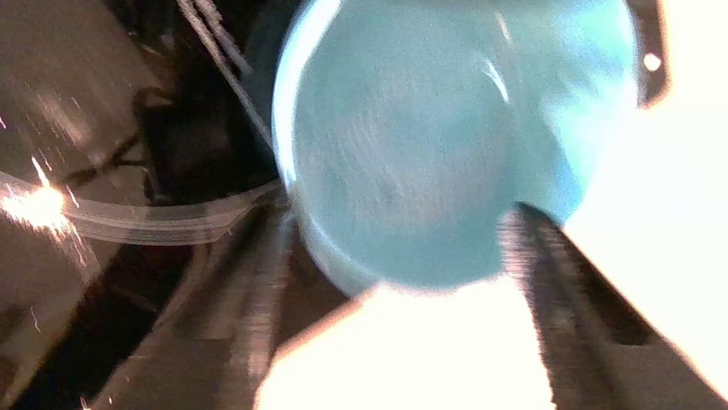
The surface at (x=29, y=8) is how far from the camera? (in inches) 5.8
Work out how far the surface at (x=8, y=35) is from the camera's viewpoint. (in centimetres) 14.8
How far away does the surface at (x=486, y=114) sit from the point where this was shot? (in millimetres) 167
